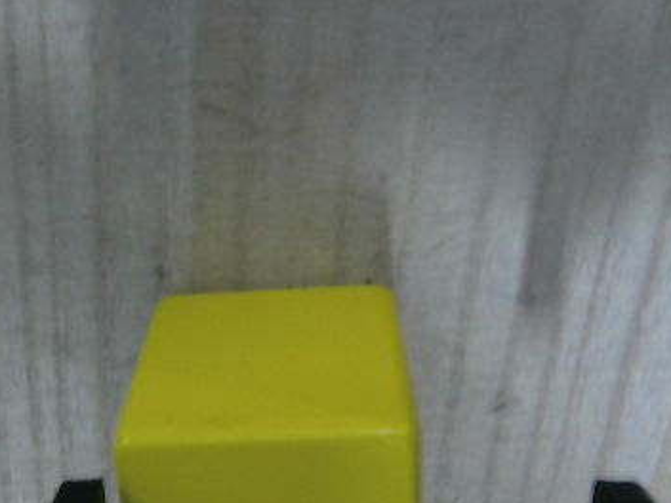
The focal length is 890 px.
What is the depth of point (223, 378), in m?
0.147
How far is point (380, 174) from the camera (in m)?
0.179
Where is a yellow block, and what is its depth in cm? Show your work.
Pixel: (267, 450)
Endpoints: (119, 476), (418, 468)
Apparent size = √((418 - 119)² + (476 - 468)²) = 299 px
True size ≈ 4.5 cm
Depth = focal length × true size / apparent size = 890 × 4.5 / 299 = 13.4 cm
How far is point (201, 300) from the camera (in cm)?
17.9
